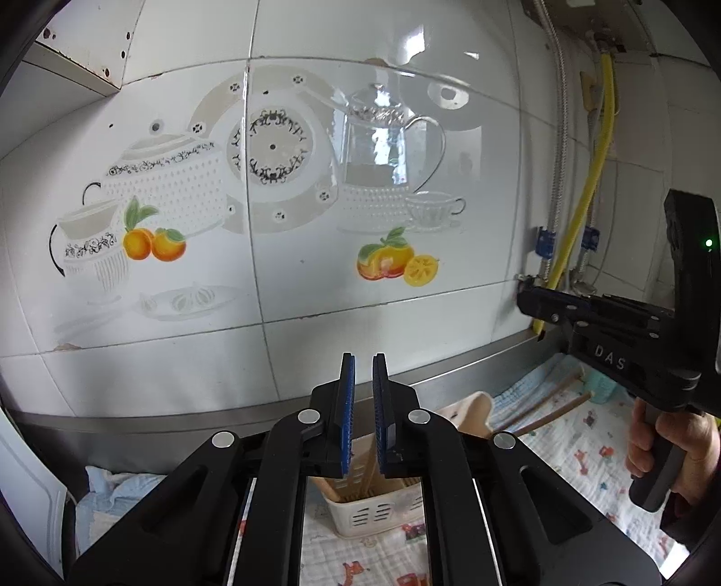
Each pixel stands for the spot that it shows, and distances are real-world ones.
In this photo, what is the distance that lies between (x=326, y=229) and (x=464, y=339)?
0.261 metres

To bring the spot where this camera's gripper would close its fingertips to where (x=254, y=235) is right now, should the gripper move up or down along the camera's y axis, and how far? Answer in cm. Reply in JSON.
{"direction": "up", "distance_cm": 8.4}

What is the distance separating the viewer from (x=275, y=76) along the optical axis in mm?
174

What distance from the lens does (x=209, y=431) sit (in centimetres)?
25.4

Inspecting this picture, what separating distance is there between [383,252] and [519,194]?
0.219 m

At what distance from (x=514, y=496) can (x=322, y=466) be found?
48mm

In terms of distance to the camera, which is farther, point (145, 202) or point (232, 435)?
point (145, 202)

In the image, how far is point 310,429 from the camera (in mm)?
70

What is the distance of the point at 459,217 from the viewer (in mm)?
299

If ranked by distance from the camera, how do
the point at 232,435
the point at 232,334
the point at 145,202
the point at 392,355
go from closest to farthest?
the point at 232,435
the point at 145,202
the point at 232,334
the point at 392,355

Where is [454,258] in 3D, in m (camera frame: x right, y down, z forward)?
(0.109, -0.039, 0.320)

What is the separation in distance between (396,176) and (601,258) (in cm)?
53.5

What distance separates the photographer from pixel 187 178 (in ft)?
0.600

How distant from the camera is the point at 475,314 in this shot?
0.374 metres

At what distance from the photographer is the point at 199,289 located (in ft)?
0.732

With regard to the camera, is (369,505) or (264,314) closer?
(369,505)

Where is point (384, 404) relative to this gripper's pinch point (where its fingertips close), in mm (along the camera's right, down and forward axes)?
(7, 1, -48)

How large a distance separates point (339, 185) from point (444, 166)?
0.391 feet

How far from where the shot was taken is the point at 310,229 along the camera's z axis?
0.243 metres

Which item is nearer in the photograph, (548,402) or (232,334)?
(232,334)

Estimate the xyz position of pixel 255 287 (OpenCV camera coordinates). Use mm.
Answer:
(-100, -3, 244)

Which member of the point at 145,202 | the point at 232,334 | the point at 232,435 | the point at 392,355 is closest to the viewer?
the point at 232,435

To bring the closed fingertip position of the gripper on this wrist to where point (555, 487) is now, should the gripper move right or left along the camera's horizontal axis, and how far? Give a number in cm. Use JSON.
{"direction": "right", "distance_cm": 4.6}

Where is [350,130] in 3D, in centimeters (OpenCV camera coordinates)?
(-1.2, -14.4, 21.9)

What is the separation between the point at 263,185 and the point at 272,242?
5.1 cm

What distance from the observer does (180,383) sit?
24.8 centimetres

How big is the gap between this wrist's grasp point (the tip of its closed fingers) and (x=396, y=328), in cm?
20.0
